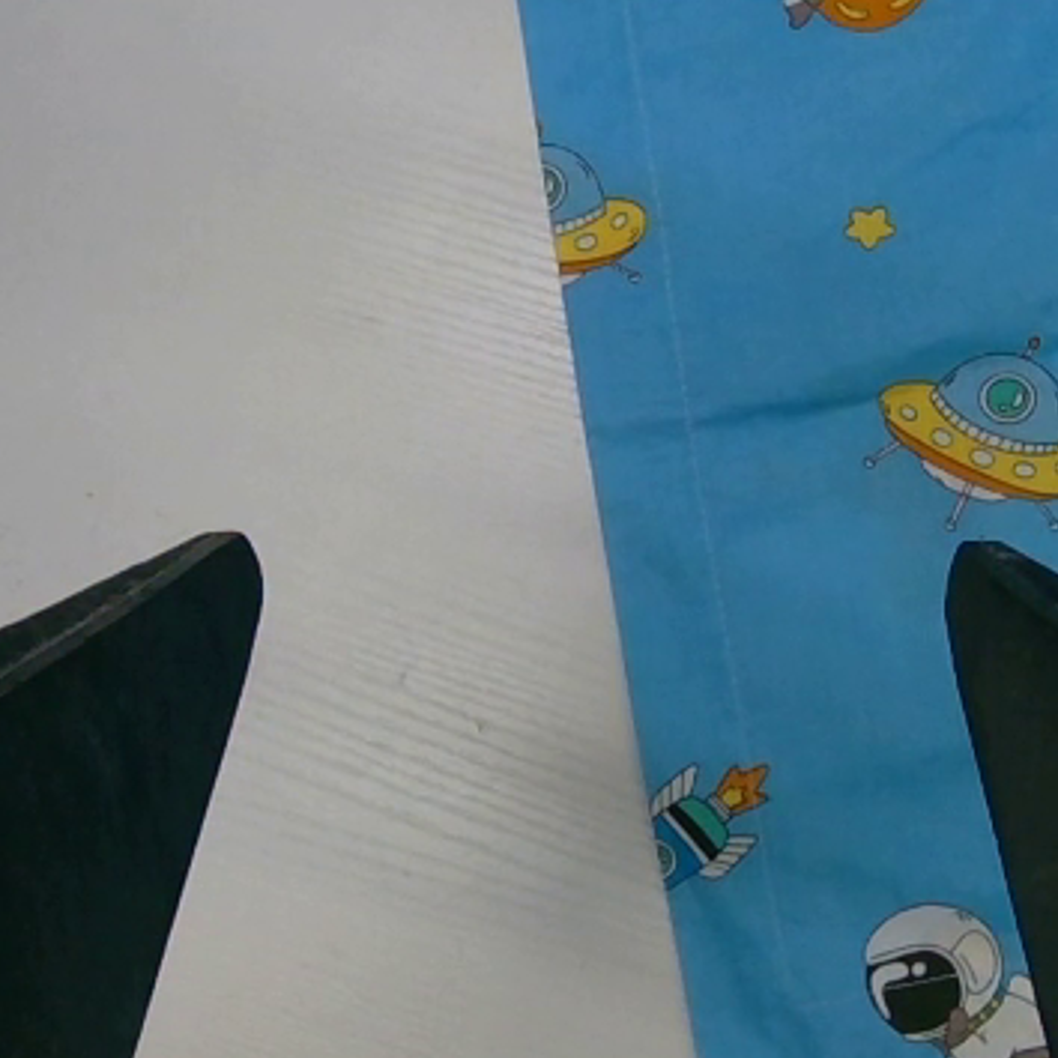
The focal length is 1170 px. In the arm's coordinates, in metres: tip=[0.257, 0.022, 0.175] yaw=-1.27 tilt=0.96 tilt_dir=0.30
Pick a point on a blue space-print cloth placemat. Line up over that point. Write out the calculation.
Blue space-print cloth placemat: at (913, 28)
Where the gripper would land: (622, 541)
Gap right in the picture: about 0.078 m
Gap up in the picture: about 0.138 m
Picture right, in the arm's axes = (cos(yaw), sin(yaw)) = (cos(-1.27), sin(-1.27)) = (0.296, -0.955)
Picture up, in the arm's axes = (-sin(yaw), cos(yaw)) = (0.955, 0.296)
Move = gap right * picture right + gap up * picture up = 0.078 * (0.296, -0.955) + 0.138 * (0.955, 0.296) = (0.155, -0.034) m
New position = tip + move = (0.257, 0.022) + (0.155, -0.034) = (0.412, -0.012) m
Length of the move = sqrt(0.155^2 + (-0.034)^2) = 0.159 m
Lined up before the move (within 0.02 m)? 0.159 >= 0.02, so no
